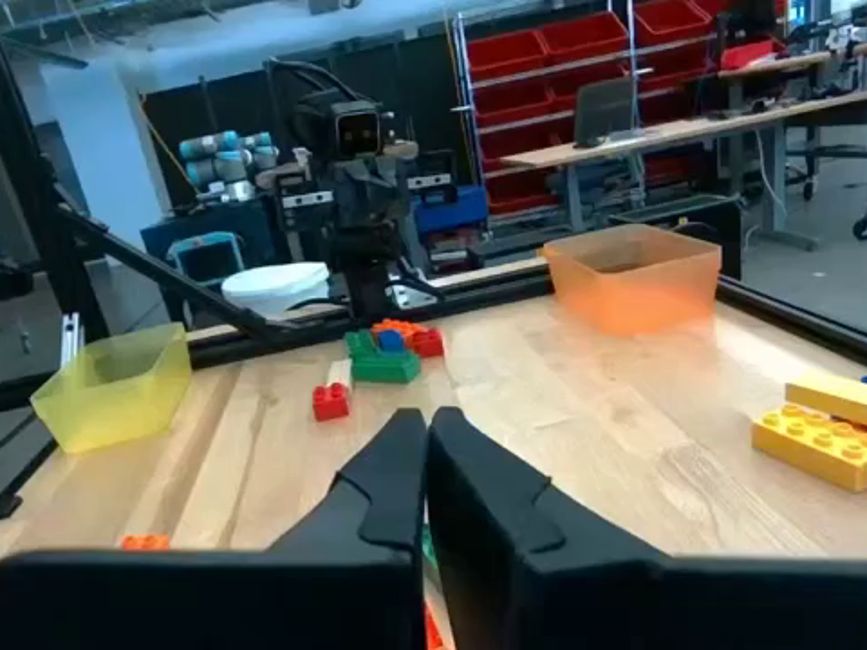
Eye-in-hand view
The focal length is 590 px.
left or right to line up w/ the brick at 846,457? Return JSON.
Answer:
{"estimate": "right"}
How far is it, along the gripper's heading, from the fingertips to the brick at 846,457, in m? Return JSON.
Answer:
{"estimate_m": 0.187}
